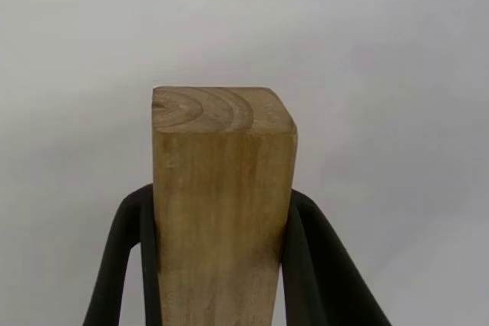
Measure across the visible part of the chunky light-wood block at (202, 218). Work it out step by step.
Physical size ≈ 2.9 cm
Endpoints: (155, 218), (285, 218)
Size in pixels = 285 − 155 = 130 px
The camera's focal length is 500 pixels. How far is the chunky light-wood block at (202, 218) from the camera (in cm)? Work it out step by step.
Depth = focal length × physical size / size in pixels = 500 × 2.9 / 130 = 11.2 cm
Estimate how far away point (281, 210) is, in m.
0.109
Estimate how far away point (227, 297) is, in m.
0.120
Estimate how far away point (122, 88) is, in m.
0.225
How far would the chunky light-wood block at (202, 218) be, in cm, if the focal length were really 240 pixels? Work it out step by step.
Depth = focal length × physical size / size in pixels = 240 × 2.9 / 130 = 5.4 cm
